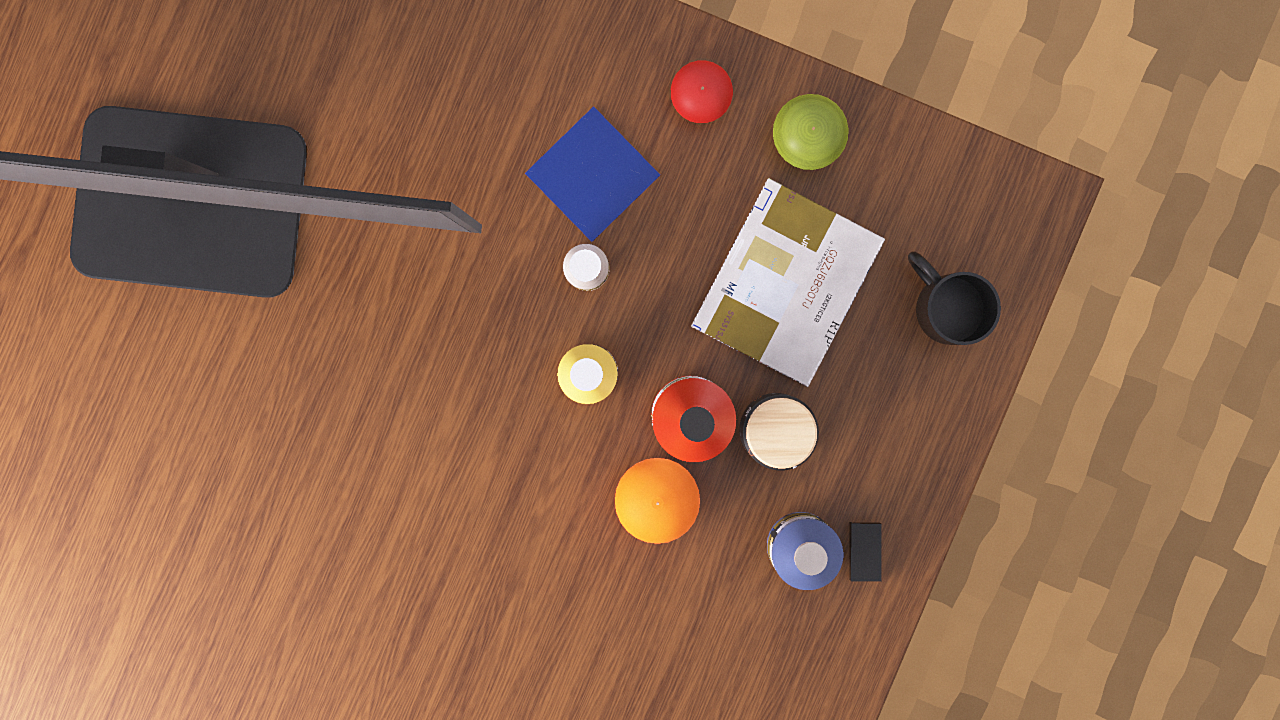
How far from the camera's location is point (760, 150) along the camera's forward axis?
240.1cm

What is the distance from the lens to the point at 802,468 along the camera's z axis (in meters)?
2.403

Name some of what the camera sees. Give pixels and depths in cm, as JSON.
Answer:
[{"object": "bottle", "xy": [693, 418], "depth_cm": 210.2}]

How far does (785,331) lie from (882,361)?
0.344 feet

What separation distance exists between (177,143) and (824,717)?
33.43 inches

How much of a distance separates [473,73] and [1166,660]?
129.6cm

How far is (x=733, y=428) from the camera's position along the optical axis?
221.3 cm

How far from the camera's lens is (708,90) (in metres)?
2.345

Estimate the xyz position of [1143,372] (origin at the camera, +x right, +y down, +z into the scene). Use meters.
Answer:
(0.645, 0.016, 3.128)

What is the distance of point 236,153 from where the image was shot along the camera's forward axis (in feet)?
7.845

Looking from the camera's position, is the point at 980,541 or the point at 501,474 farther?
the point at 980,541

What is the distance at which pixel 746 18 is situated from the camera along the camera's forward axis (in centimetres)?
312.4

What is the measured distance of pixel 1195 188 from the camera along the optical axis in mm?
3126

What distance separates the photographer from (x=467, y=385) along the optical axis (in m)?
2.403

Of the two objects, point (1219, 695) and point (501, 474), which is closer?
point (501, 474)

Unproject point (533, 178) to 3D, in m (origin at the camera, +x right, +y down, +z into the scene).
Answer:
(-0.105, -0.178, 2.399)

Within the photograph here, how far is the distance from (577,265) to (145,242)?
43.6 centimetres
